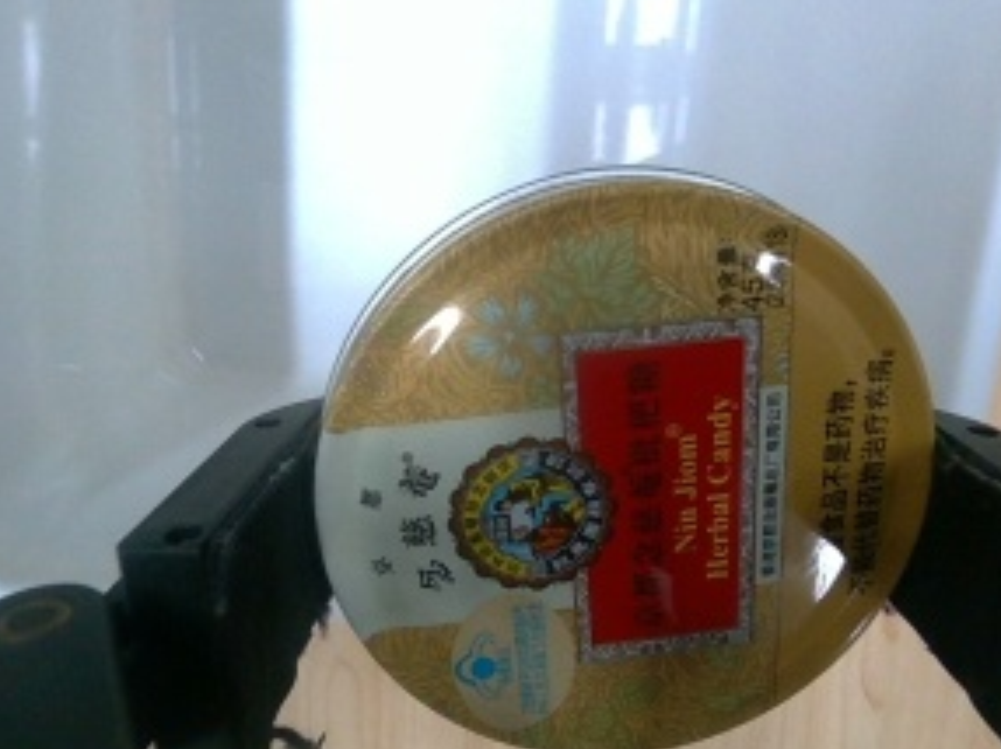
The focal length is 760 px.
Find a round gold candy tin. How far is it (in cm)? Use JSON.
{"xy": [624, 446], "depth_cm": 7.9}
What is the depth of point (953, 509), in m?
0.085
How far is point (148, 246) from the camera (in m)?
0.220
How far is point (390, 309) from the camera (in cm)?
7.4
